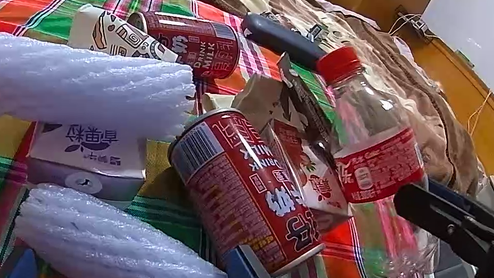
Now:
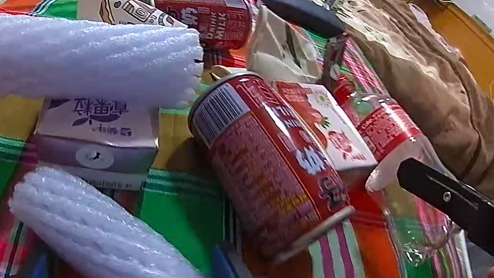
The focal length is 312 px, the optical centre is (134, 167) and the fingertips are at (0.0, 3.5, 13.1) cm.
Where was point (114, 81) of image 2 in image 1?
[109, 112]
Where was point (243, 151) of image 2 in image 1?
[216, 191]
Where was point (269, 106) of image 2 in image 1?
[247, 144]
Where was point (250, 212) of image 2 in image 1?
[222, 247]
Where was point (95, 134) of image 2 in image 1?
[86, 161]
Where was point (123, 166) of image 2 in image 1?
[109, 193]
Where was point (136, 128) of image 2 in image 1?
[125, 158]
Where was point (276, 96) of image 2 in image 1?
[254, 135]
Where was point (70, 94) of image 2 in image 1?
[64, 120]
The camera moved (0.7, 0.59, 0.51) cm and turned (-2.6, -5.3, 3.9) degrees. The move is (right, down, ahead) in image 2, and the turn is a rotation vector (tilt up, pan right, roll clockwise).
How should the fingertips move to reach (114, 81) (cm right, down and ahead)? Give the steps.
In image 1: (109, 112)
Lens distortion: small
With the camera's turn undone = (109, 112) rotated by (2.6, 5.3, -3.9) degrees = (134, 98)
Disparity in x = 134 - 114 = 20 px
Pixels from centre = 134 - 134 = 0 px
Depth = (focal length * move right - pixels from centre * move ahead) / disparity = (312 * 0.7 - 0 * 0.51) / 20 = (218.4 - 0) / 20 = 218.4 / 20 = 10.9 cm
Right of the camera = (x - centre x) * depth / focal length = (114 - 134) * 10.9 / 312 = -0.7 cm
Down from the camera = (y - centre y) * depth / focal length = (81 - 167) * 10.9 / 312 = -3.0 cm
Offset = (right, down, depth) - fingertips = (-0.7, -3.0, 10.9) - (0.0, 3.5, 13.1) = (-0.7, -6.5, -2.2) cm
Between the fingers? no
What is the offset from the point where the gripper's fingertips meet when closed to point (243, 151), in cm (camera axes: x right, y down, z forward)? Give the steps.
In image 1: (216, 191)
Lens distortion: too large to triangulate
Depth ~ 12.4 cm
Right of the camera ~ 4.5 cm
Down from the camera ~ -0.6 cm
Offset = (right, down, depth) - fingertips = (4.5, -0.6, 12.4) - (0.0, 3.5, 13.1) = (4.5, -4.1, -0.7) cm
Between the fingers? no
